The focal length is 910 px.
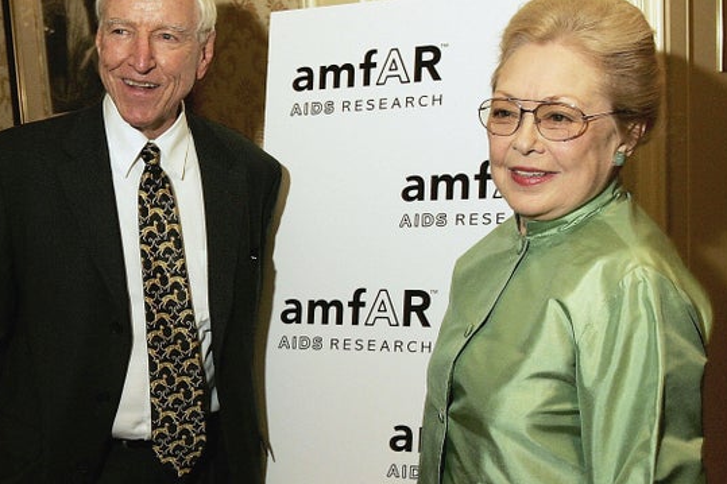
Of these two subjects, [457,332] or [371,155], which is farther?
[371,155]

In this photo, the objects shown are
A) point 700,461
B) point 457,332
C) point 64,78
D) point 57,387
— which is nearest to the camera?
point 700,461

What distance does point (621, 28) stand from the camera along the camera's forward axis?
46.5 inches

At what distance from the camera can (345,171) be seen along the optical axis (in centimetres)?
186

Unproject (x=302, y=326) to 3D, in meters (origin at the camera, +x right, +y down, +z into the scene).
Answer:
(-0.13, 0.18, 1.90)

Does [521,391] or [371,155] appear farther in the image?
[371,155]

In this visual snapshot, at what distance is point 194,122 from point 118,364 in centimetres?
55

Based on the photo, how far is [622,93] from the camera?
120 centimetres

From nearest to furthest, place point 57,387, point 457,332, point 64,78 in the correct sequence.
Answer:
point 457,332 < point 57,387 < point 64,78

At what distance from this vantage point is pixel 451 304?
1.44 m

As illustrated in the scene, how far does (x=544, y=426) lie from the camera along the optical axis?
117 cm

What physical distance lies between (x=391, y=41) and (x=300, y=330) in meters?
0.62

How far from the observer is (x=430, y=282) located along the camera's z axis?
70.0 inches

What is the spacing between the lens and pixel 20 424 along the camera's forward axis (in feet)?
5.91

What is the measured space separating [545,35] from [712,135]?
40.0 inches

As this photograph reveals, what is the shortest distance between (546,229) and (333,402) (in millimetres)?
763

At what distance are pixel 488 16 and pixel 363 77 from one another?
283 mm

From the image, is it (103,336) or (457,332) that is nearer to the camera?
(457,332)

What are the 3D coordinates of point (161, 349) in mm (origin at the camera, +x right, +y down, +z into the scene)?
(-391, 209, 1750)

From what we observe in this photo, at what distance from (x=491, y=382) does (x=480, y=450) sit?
0.10m

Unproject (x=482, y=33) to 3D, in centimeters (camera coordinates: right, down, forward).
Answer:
(22, -39, 173)

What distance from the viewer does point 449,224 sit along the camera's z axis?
1759mm

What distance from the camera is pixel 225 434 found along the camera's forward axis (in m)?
1.84
